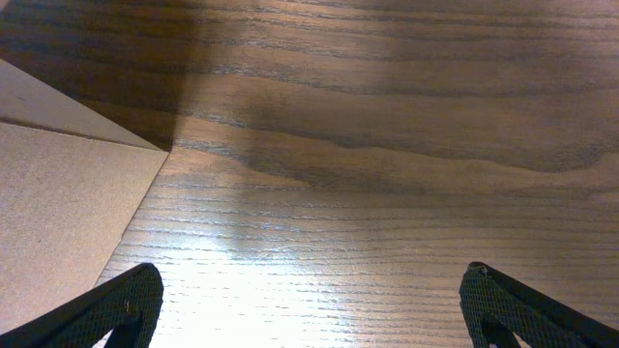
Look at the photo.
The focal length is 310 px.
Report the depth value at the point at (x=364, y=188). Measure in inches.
5.9 inches
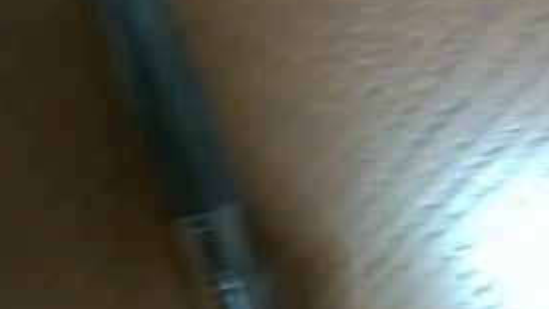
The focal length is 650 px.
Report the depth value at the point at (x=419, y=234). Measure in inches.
4.4 inches
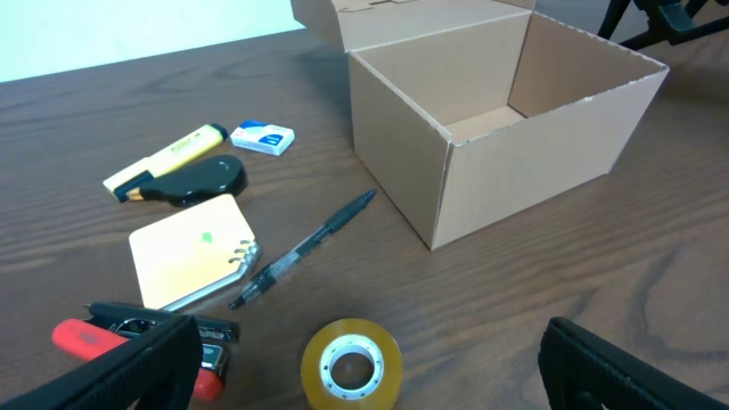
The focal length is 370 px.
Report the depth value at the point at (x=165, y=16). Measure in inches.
19.8 inches
